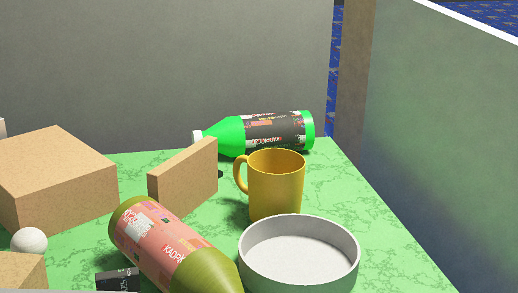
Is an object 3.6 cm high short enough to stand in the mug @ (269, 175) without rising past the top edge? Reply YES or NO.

YES.

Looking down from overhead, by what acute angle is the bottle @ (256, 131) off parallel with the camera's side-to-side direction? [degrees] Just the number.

15

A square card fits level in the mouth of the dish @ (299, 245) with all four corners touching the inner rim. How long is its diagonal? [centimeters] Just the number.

13.0

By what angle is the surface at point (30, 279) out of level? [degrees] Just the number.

90

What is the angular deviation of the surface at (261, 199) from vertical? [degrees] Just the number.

3

